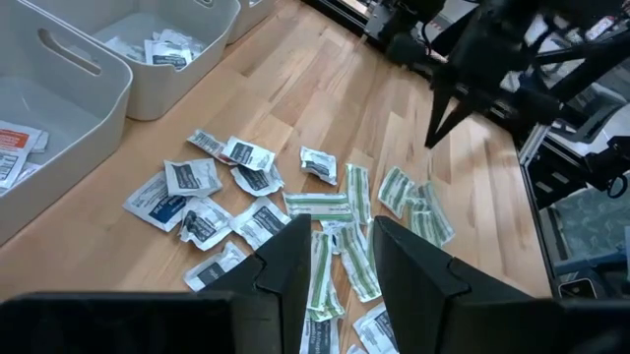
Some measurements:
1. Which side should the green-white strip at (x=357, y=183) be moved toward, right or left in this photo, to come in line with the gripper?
left
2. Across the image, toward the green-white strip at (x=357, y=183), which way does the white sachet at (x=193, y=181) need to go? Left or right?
right
